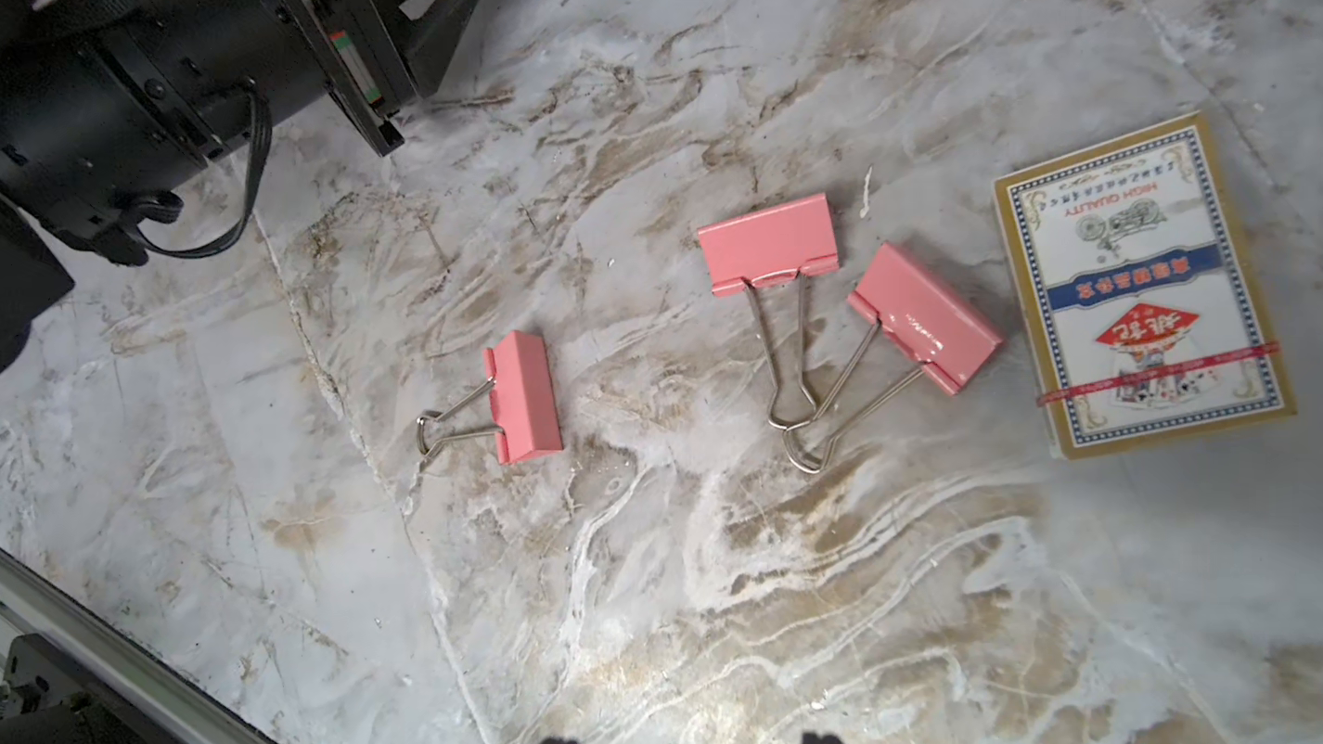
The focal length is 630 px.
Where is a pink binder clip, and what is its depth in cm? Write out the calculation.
Position in the image: (949, 340)
Opposite edges: (795, 465), (948, 287)
Apparent span = √((948 - 795)² + (465 - 287)²) = 235 px
Real span ≈ 8.0 cm
Depth = focal length × real span / apparent span = 630 × 8.0 / 235 = 21.4 cm
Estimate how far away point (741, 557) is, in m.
0.245
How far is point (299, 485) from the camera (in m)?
0.336
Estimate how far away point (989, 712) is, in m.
0.209
